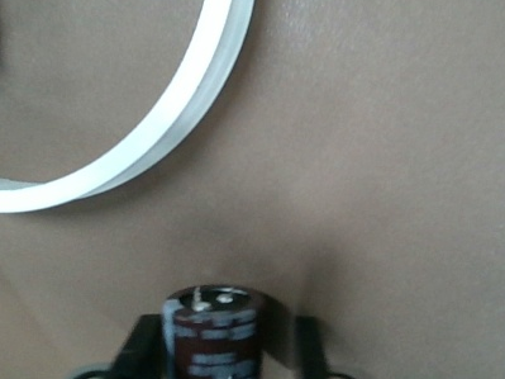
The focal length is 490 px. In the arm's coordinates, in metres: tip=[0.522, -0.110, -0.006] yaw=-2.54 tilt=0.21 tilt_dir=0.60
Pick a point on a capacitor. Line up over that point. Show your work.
Capacitor: pixel (213, 377)
Spot straight below the gripper: (226, 359)
Gap right in the picture ≈ 0.005 m (as if seen from straight overhead; perspective puts the point's pixel left of the landing spot)
Gap up in the picture ≈ 0.009 m (as if seen from straight overhead; perspective puts the point's pixel below the landing spot)
Picture right, in the arm's axes = (cos(yaw), sin(yaw)) = (cos(-2.54), sin(-2.54)) = (-0.824, -0.566)
Picture up, in the arm's axes = (-sin(yaw), cos(yaw)) = (0.566, -0.824)
Move = gap right × picture right + gap up × picture up = 0.005 × (-0.824, -0.566) + 0.009 × (0.566, -0.824) = (0.001, -0.010) m
Goal = tip + move = (0.522, -0.110) + (0.001, -0.010) = (0.523, -0.120) m
Distance to move = √(0.001² + (-0.010)²) = 0.010 m
Lined up already (within 0.02 m)? 0.010 < 0.02, so yes
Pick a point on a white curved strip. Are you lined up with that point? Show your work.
White curved strip: pixel (165, 137)
Spot straight below the gripper: (226, 359)
Gap right in the picture ≈ -0.011 m
Gap up in the picture ≈ 0.074 m
Picture right, in the arm's axes = (cos(yaw), sin(yaw)) = (cos(-2.54), sin(-2.54)) = (-0.824, -0.566)
Picture up, in the arm's axes = (-sin(yaw), cos(yaw)) = (0.566, -0.824)
Move = gap right × picture right + gap up × picture up = -0.011 × (-0.824, -0.566) + 0.074 × (0.566, -0.824) = (0.051, -0.055) m
Goal = tip + move = (0.522, -0.110) + (0.051, -0.055) = (0.573, -0.165) m
Distance to move = √(0.051² + (-0.055)²) = 0.075 m
Lined up (within 0.02 m)? 0.075 ≥ 0.02, so no
